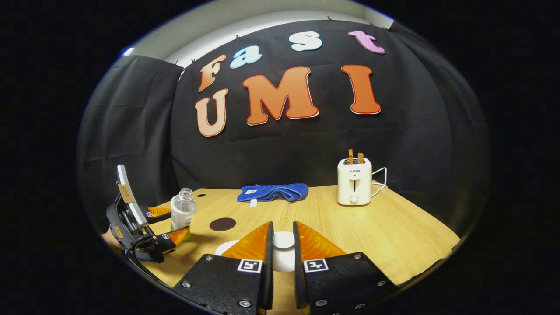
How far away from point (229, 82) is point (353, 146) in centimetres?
79.3

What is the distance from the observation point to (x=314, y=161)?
0.618 metres

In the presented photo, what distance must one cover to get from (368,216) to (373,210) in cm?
4.3

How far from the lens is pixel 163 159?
804mm

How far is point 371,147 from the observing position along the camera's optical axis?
0.517 meters

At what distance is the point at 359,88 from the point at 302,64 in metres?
0.310

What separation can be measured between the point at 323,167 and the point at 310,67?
55.6 cm

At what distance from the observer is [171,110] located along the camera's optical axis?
2.881 feet

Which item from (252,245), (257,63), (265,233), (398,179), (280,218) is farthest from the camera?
(257,63)

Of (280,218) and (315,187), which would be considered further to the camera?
(315,187)

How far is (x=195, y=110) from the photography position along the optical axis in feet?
2.565

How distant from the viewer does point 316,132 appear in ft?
1.922

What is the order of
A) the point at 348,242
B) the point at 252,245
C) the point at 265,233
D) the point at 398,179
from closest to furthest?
the point at 252,245, the point at 265,233, the point at 348,242, the point at 398,179

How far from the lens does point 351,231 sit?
26.5 centimetres

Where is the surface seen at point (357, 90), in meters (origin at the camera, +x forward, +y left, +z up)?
(0.468, -0.330, 0.349)

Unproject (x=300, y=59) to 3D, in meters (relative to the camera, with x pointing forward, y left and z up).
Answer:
(0.528, -0.098, 0.590)

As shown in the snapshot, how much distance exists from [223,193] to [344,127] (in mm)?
718

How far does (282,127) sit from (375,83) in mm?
510

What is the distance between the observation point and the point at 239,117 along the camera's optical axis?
2.229 ft

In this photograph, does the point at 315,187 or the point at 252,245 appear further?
the point at 315,187

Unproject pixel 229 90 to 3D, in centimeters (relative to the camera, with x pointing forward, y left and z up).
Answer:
(67.7, 30.1, 46.7)

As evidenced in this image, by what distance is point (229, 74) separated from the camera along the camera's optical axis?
2.199 feet

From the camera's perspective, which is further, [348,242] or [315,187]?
[315,187]
